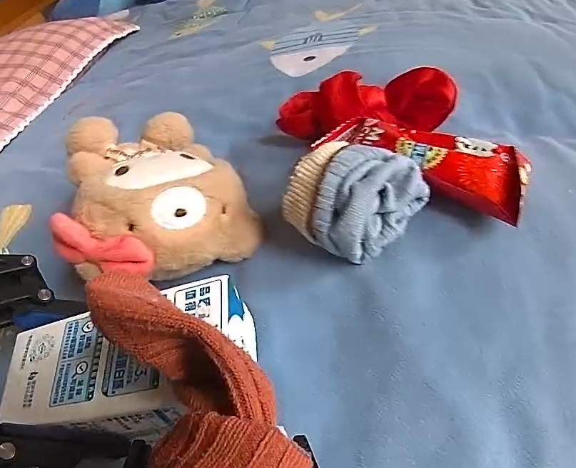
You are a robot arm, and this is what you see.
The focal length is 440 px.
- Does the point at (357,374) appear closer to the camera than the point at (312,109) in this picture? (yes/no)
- yes
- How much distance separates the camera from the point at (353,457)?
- approx. 13.8 centimetres
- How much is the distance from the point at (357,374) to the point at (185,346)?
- approx. 8.0 centimetres
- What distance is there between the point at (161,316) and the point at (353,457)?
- approx. 8.5 centimetres
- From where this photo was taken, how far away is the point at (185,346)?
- approx. 10.5 centimetres
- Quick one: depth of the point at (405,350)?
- approx. 16.2 centimetres
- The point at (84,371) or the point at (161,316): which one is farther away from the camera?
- the point at (84,371)
